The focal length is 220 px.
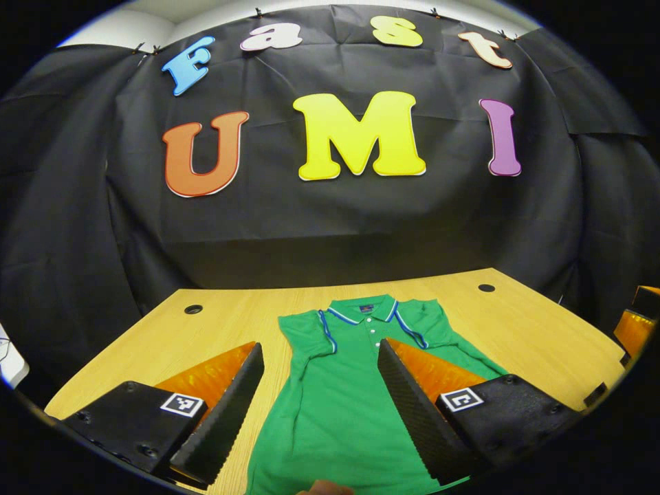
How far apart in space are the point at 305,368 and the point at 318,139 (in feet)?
1.87

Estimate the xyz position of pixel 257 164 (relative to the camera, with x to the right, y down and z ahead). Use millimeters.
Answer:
(-191, -251, 525)

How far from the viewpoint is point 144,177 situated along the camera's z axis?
1.565 ft

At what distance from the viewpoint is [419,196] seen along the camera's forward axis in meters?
0.52

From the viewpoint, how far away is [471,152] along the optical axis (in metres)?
0.46

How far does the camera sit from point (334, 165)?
51.9cm

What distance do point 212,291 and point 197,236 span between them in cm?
19.3

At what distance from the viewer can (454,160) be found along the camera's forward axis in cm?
48.1

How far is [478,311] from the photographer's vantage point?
40.4cm

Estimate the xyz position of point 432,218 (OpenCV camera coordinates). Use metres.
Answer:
(0.275, -0.089, 0.539)

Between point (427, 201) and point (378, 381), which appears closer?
point (378, 381)

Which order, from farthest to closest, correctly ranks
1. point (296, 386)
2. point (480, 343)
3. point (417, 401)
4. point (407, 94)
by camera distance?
point (407, 94) > point (480, 343) > point (296, 386) > point (417, 401)

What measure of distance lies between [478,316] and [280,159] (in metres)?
0.65

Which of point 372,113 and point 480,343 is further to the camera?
point 372,113

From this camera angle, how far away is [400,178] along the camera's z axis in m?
0.52

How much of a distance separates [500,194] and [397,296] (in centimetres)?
47.2

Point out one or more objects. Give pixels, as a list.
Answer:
- wooden table [531,329]

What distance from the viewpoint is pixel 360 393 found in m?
0.24
